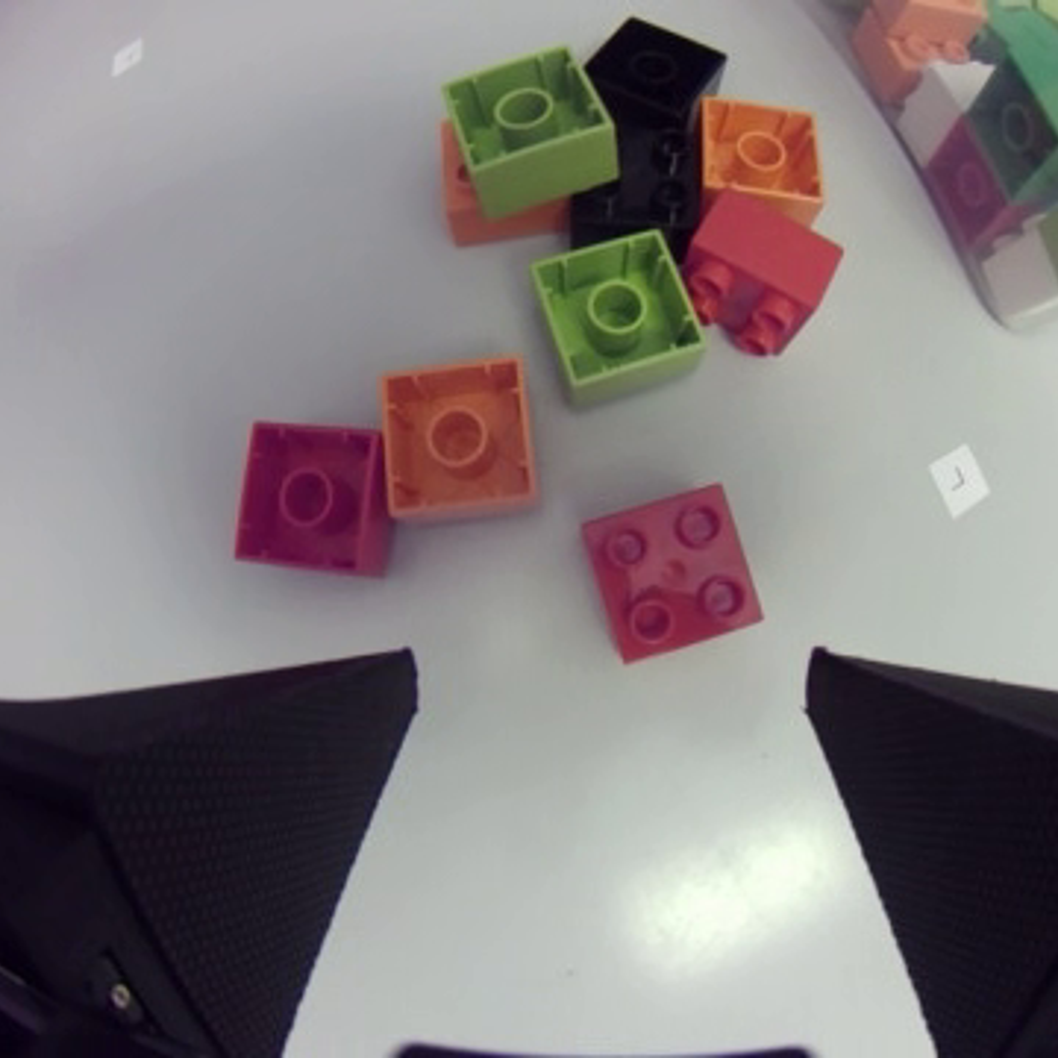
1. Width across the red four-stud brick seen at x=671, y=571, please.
About 0.03 metres
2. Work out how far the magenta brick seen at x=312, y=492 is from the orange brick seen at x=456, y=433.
About 0.04 metres
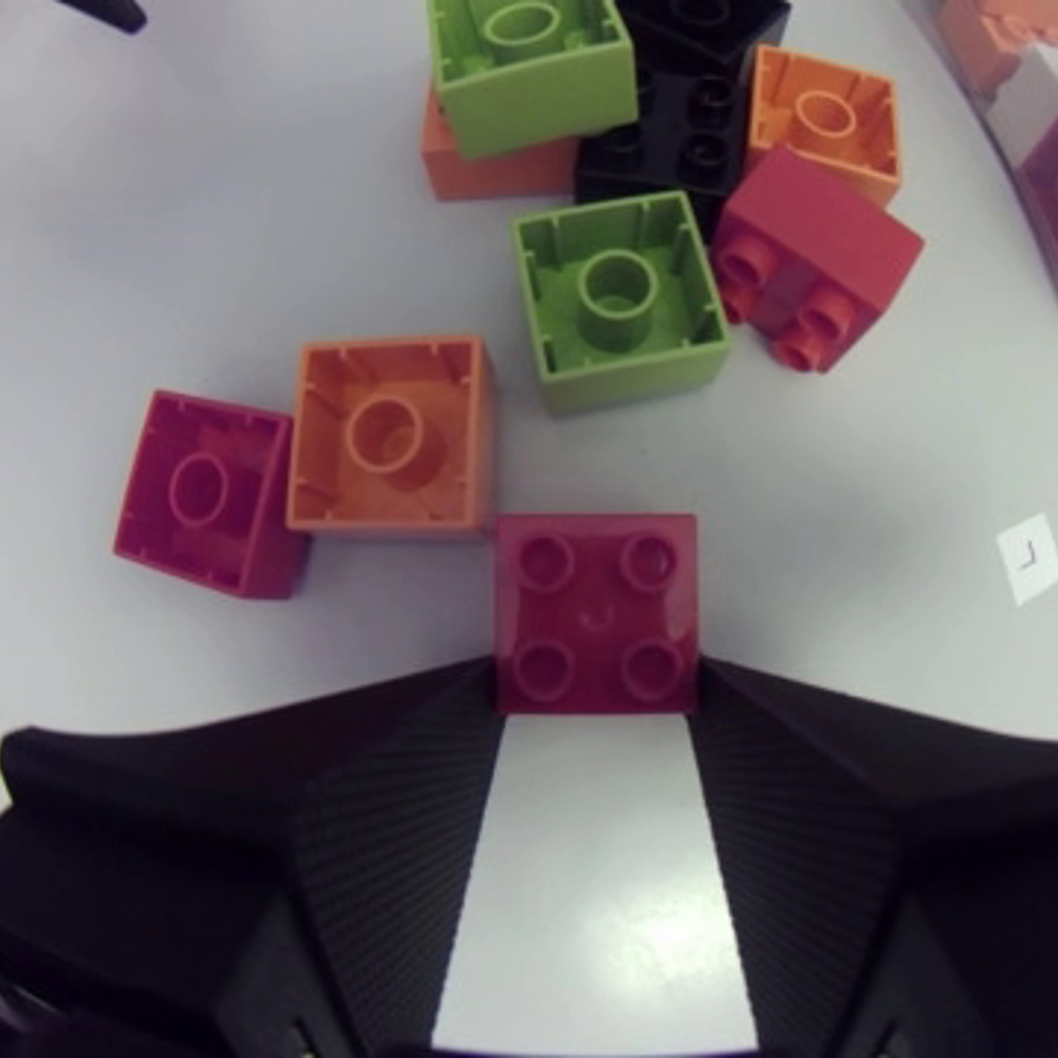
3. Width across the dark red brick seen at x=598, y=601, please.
About 0.03 metres
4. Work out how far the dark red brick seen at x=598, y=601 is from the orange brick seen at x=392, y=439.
About 0.05 metres
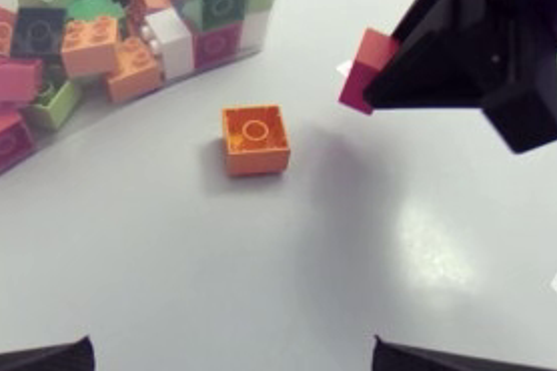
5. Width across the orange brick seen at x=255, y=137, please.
About 0.03 metres
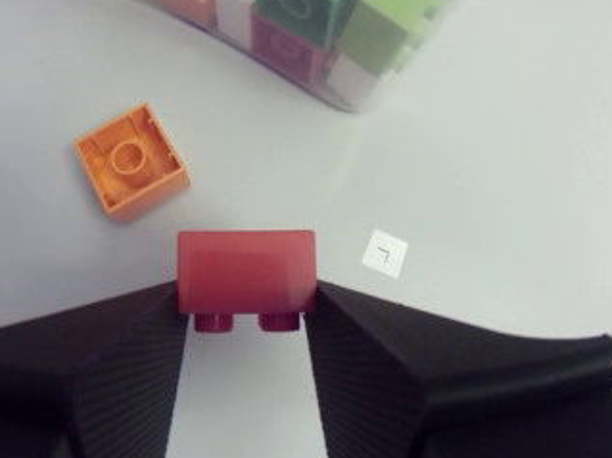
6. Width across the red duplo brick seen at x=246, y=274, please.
About 0.02 metres
